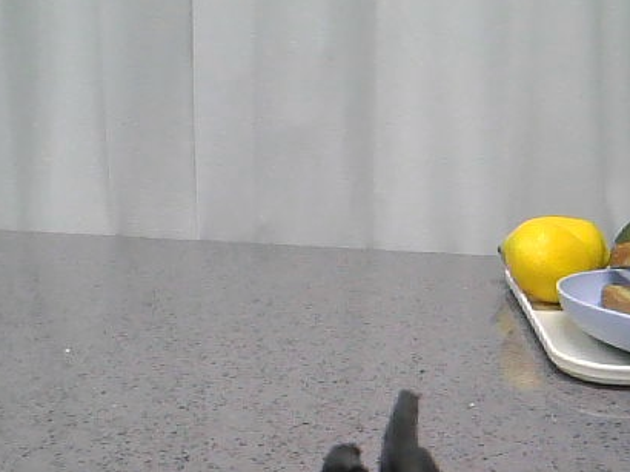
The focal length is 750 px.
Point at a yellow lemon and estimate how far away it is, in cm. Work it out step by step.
Position in the image: (541, 251)
Edge pixels: (519, 285), (572, 232)
Size in pixels = √((572 - 519)² + (285 - 232)²) = 75 px
Actual size ≈ 6.1 cm
Distance from the camera = focal length · actual size / size in pixels = 750 · 6.1 / 75 = 61.0 cm
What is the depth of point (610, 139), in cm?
75.5
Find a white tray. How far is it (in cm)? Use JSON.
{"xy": [575, 362], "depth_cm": 45.3}
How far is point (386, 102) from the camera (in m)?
0.745
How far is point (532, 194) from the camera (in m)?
0.777
